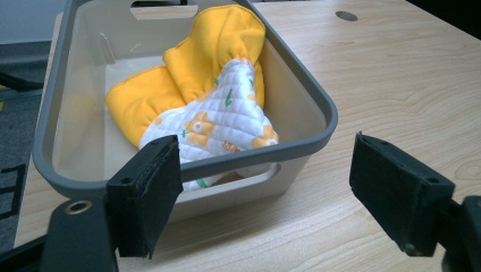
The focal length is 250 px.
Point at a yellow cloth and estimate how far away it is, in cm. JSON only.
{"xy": [225, 39], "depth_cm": 21.5}
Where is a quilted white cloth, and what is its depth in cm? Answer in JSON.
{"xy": [221, 126], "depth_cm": 19.5}
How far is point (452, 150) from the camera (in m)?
0.296
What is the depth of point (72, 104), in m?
0.187
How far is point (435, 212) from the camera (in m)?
0.067
